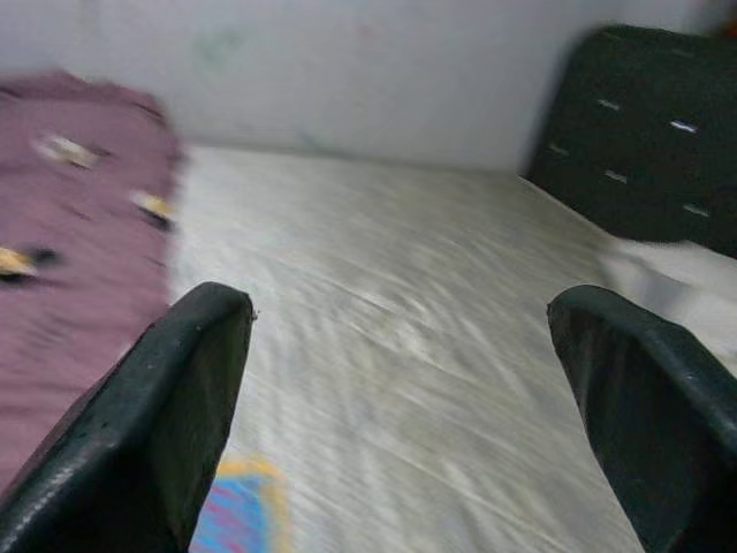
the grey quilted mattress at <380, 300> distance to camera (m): 0.84
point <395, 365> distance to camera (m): 0.70
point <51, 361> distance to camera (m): 0.56
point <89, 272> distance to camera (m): 0.72
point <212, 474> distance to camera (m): 0.08
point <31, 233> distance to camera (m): 0.77
